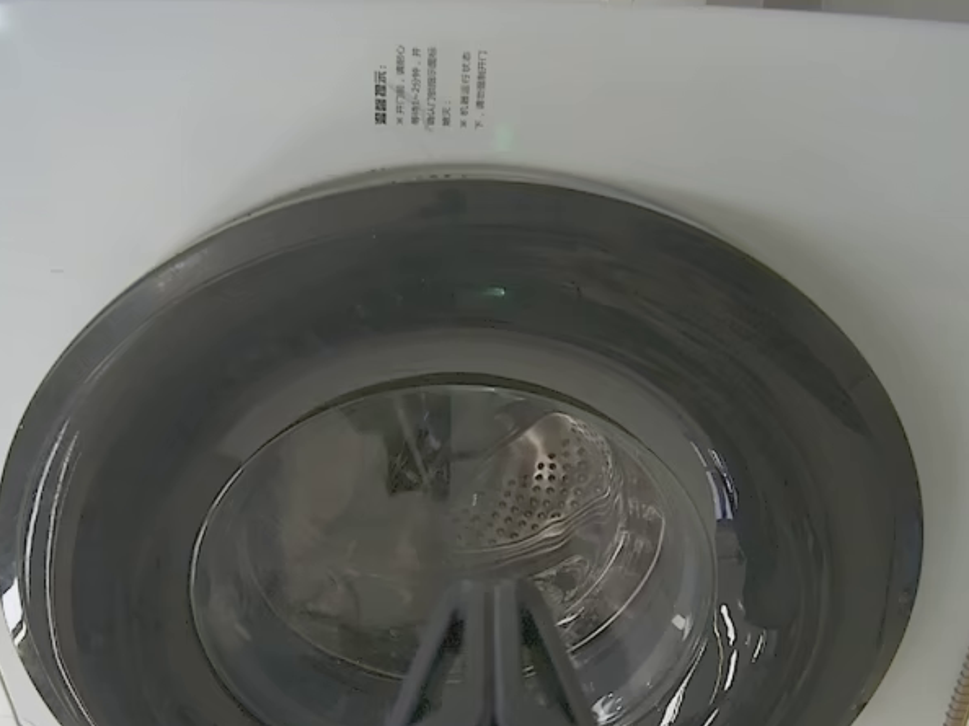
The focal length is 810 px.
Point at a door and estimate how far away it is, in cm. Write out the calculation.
Pixel: (111, 539)
Endpoints: (4, 546), (917, 488)
Size in the image = √((917 − 4)² + (546 − 488)²) = 915 px
Real size ≈ 41.6 cm
Depth = focal length × real size / size in the image = 810 × 41.6 / 915 = 36.8 cm
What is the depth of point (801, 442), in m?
0.35
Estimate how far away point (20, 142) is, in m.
0.32
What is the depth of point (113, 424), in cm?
34.0
